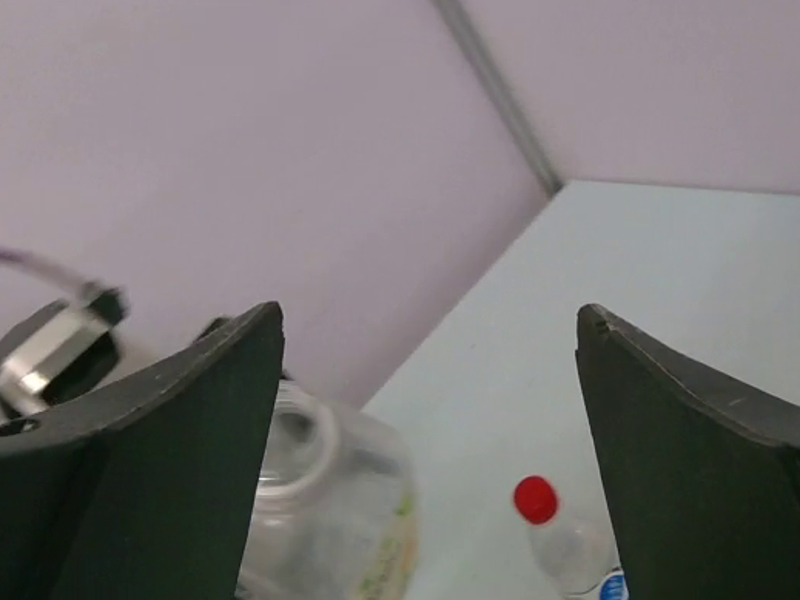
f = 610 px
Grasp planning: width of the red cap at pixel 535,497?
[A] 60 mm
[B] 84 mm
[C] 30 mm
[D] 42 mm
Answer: C
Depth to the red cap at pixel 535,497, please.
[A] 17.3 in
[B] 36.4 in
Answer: A
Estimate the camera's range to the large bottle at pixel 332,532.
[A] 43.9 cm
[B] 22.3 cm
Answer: B
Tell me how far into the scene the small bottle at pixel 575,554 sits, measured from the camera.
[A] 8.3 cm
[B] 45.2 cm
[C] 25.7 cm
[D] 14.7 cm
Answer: B
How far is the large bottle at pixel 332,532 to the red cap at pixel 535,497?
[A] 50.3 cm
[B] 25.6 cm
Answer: B
